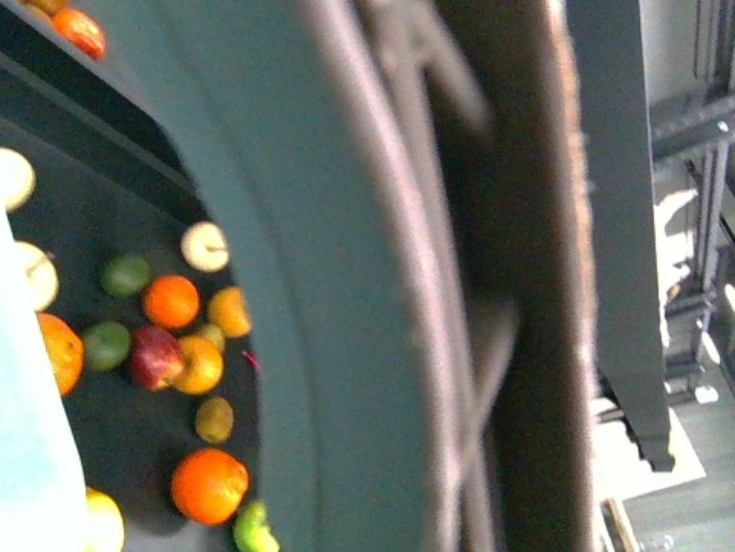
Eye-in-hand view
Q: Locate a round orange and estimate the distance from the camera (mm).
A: <210, 483>, 751 mm
